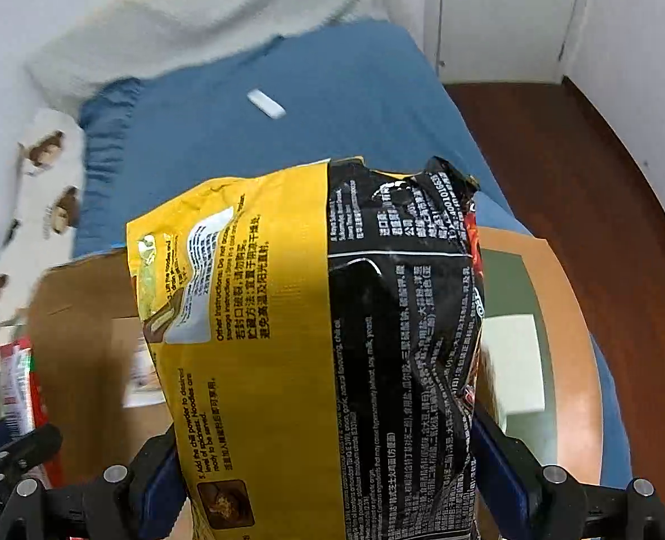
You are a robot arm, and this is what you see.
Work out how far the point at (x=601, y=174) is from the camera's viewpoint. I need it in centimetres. 128.2 cm
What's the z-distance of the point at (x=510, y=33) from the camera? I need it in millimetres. 1342 mm
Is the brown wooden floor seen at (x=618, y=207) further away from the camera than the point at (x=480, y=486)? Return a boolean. True
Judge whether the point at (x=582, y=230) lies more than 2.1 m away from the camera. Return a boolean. False
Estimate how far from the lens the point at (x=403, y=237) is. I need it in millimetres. 79 mm
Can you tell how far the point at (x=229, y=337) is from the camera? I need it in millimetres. 76 mm
